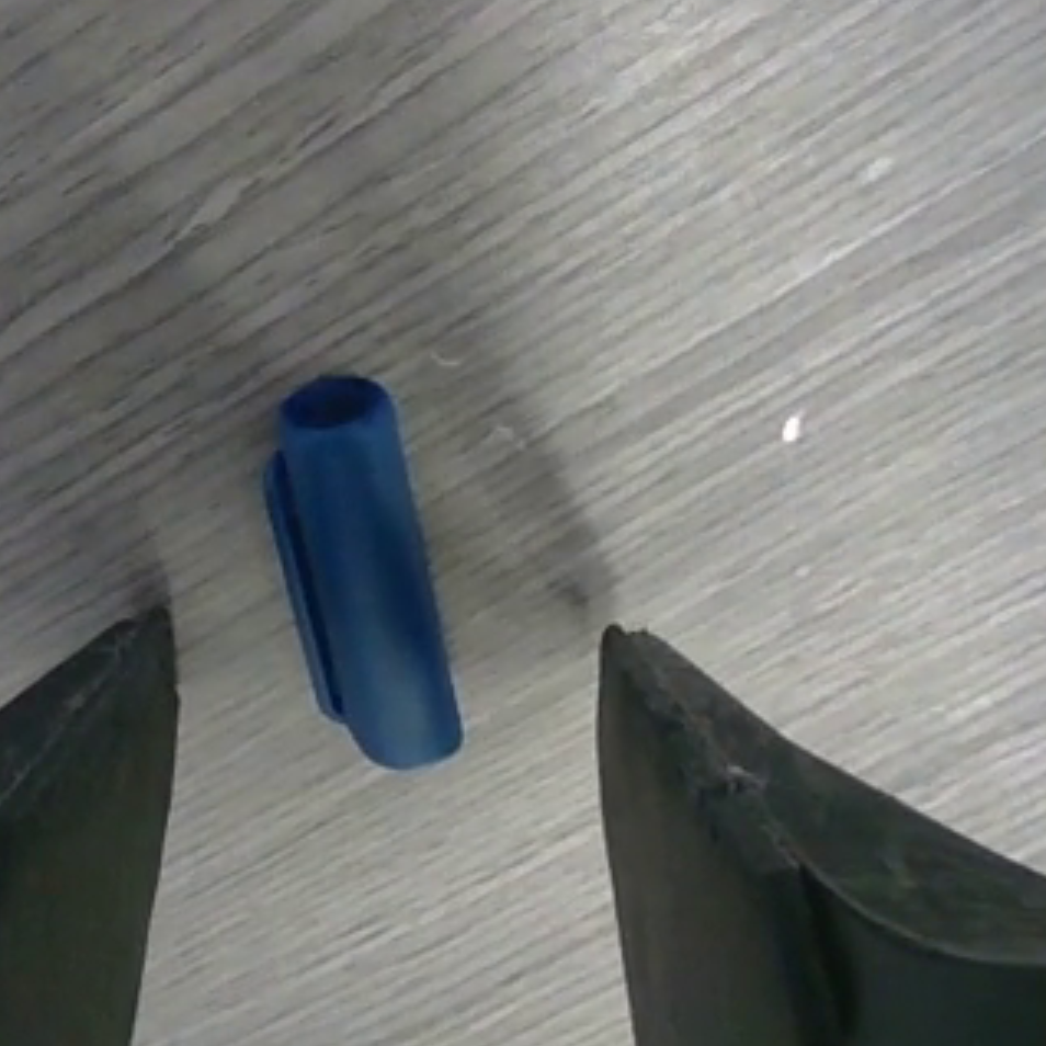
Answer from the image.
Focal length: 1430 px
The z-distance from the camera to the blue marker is 135 mm.
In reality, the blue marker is 14 mm wide.
